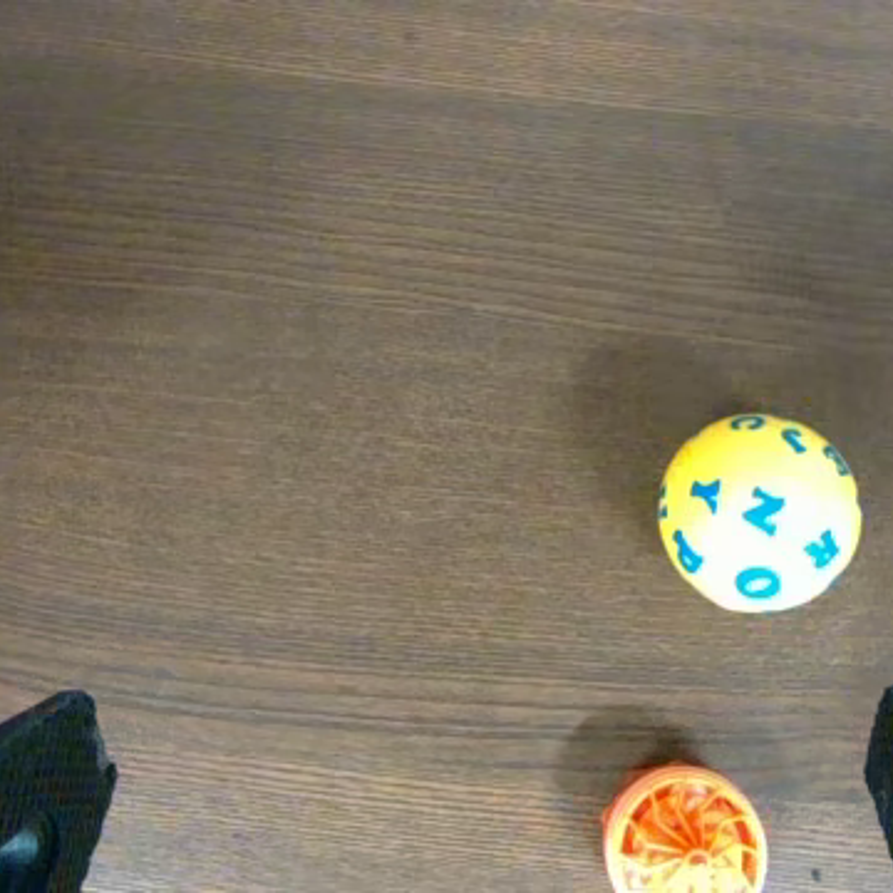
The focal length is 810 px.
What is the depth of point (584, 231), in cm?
33.7
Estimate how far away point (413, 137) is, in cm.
34.7
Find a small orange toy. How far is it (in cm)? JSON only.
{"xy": [683, 832], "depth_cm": 25.8}
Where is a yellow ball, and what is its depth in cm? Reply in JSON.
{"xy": [760, 517], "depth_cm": 24.5}
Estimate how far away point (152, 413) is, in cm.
31.7
